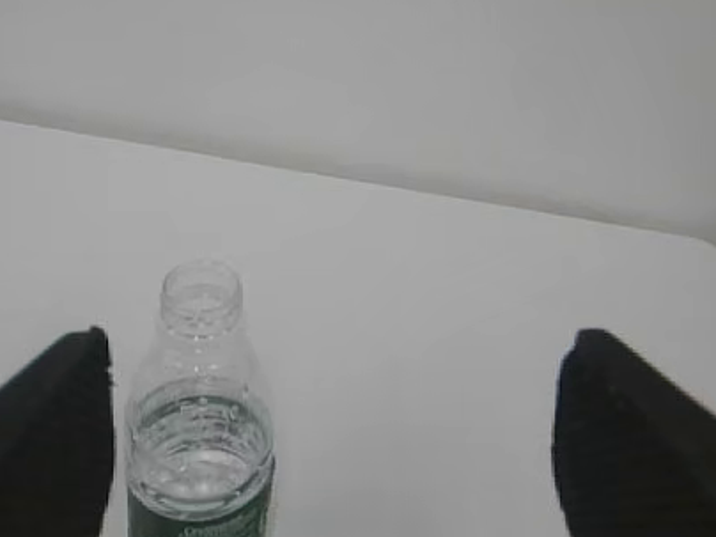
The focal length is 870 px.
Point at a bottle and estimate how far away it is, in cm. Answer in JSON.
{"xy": [199, 420], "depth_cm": 33.5}
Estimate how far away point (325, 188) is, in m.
0.651
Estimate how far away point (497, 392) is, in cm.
51.1
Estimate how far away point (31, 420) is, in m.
0.091
